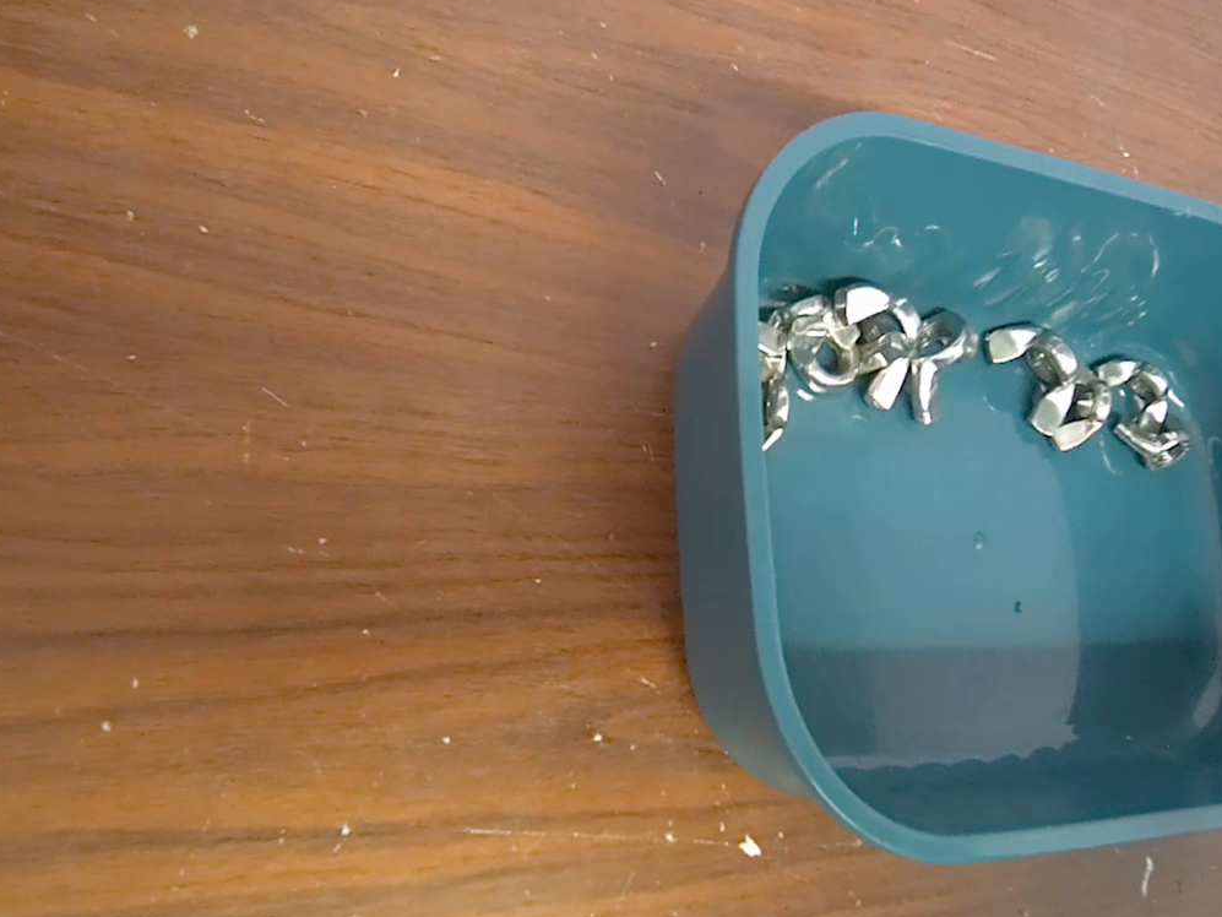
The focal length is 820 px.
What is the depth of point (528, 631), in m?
0.218
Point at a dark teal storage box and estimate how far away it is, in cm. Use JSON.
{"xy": [1031, 650], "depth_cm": 28.0}
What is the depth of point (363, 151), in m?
0.218
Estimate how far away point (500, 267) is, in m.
0.228
